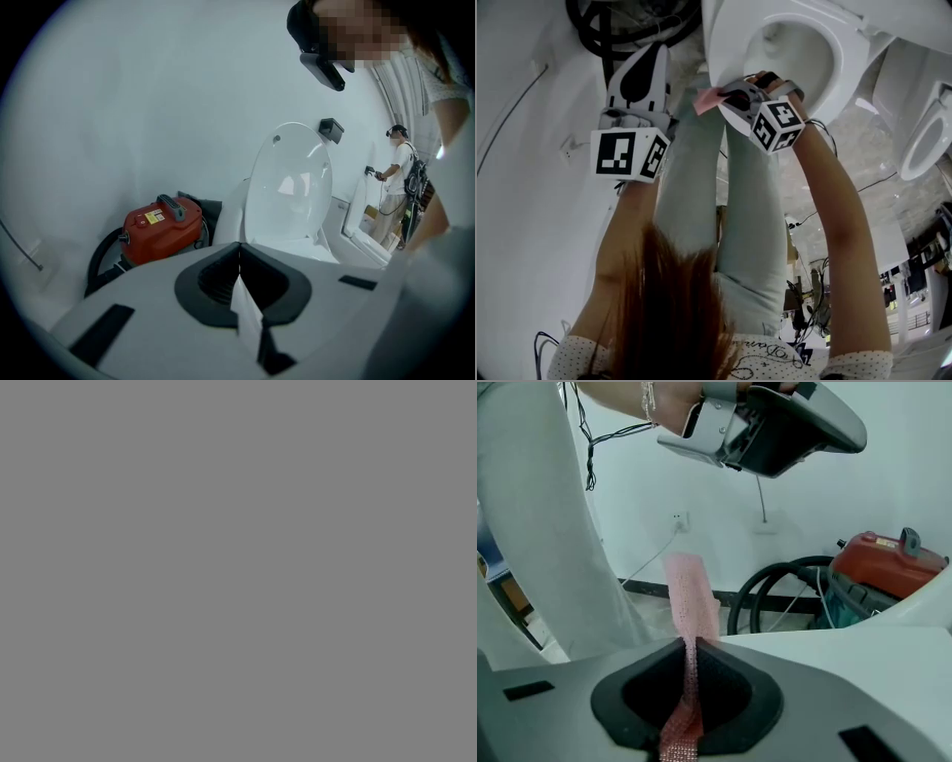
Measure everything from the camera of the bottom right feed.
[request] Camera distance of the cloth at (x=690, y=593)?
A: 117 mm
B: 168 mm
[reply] A
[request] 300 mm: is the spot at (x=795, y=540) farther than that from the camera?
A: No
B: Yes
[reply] B
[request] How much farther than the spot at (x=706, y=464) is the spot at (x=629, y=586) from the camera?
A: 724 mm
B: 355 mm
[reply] B
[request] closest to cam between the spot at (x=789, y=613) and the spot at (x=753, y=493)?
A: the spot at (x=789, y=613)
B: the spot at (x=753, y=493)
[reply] B
